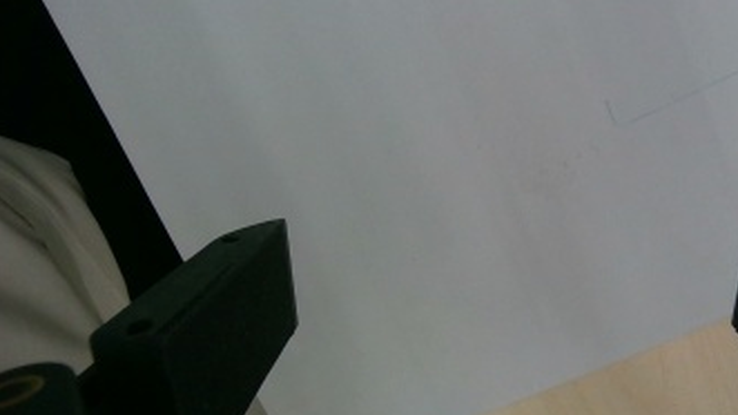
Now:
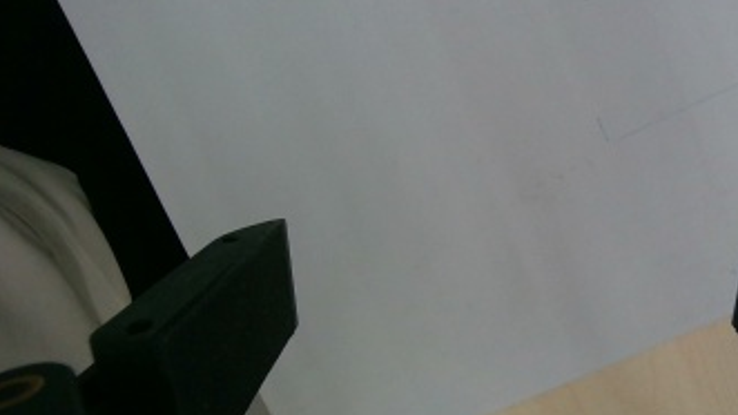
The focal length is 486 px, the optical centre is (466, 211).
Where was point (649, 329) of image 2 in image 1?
[659, 324]
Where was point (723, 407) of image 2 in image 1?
[736, 404]
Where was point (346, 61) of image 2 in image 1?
[339, 43]
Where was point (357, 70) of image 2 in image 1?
[350, 52]
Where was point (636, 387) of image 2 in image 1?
[645, 383]
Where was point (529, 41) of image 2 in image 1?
[533, 19]
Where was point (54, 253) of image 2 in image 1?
[47, 244]
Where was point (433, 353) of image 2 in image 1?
[433, 349]
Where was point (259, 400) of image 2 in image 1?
[257, 399]
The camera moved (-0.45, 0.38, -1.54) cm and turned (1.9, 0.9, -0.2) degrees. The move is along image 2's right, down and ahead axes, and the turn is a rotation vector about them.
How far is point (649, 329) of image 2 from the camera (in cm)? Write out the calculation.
In image 1: (659, 324)
Lens distortion: small
Corrected for the turn = (659, 324) rotated by (-1.9, -0.9, 0.2) degrees = (651, 341)
Parallax in y = 341 - 329 = 12 px
Pixels from centre = 341 - 211 = 130 px
Depth = (focal length * move down - pixels from centre * move ahead) / parallax = (486 * 0.38 - 130 * (-1.54)) / 12 = (184.68 - (-200.2)) / 12 = 384.88 / 12 = 32.1 cm
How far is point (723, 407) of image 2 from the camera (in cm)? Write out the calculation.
In image 1: (736, 404)
Lens distortion: small
Corrected for the turn = (736, 404) rotated by (-1.9, -0.9, 0.2) degrees = (729, 422)
Parallax in y = 422 - 407 = 15 px
Pixels from centre = 422 - 211 = 211 px
Depth = (focal length * move down - pixels from centre * move ahead) / parallax = (486 * 0.38 - 211 * (-1.54)) / 15 = (184.68 - (-324.94)) / 15 = 509.62 / 15 = 34.0 cm
